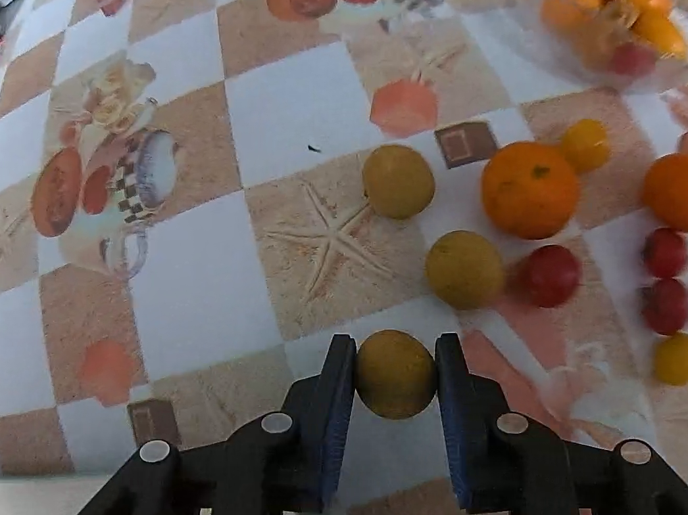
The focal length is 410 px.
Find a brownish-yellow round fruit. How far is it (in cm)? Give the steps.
Position in the image: (463, 263)
Opposite edges: (433, 245), (497, 296)
Apparent size = √((497 − 433)² + (296 − 245)²) = 82 px
True size ≈ 2.8 cm
Distance = focal length × true size / apparent size = 410 × 2.8 / 82 = 14.0 cm
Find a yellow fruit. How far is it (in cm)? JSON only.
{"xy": [679, 355], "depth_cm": 12.6}
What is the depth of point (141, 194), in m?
0.16
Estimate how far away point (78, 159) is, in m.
0.17
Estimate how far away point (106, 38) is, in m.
0.19
